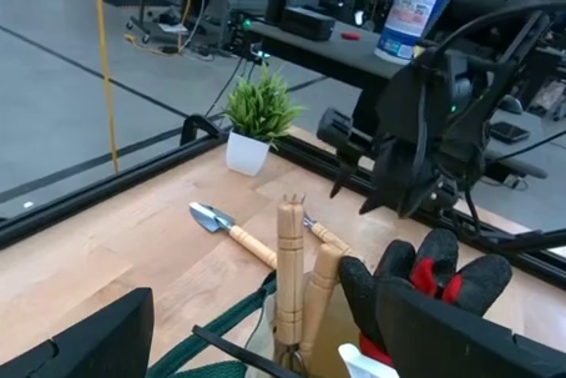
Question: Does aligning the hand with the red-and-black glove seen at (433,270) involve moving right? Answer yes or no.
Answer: Yes

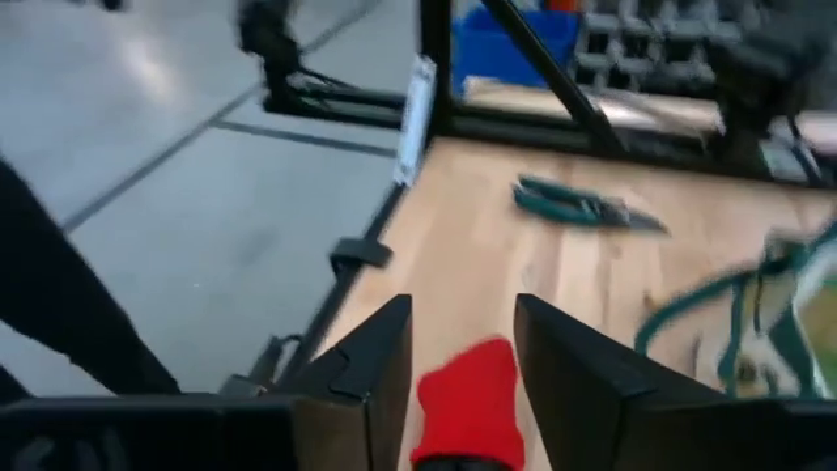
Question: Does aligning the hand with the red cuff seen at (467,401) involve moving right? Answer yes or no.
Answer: Yes

